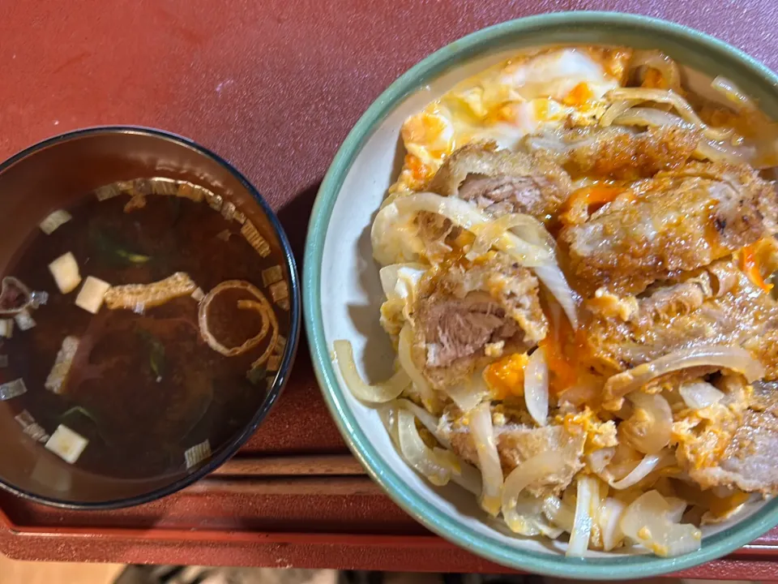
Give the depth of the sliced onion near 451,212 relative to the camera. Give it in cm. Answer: The camera is 25.2 centimeters from the sliced onion near 451,212.
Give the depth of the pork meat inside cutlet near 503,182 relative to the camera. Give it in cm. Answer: The camera is 25.5 centimeters from the pork meat inside cutlet near 503,182.
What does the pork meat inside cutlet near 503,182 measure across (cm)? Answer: Around 2.0 centimeters across.
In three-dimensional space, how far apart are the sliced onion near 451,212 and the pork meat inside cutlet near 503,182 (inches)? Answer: They're about 0.7 inches apart.
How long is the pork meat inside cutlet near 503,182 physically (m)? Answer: Around 0.041 meters long.
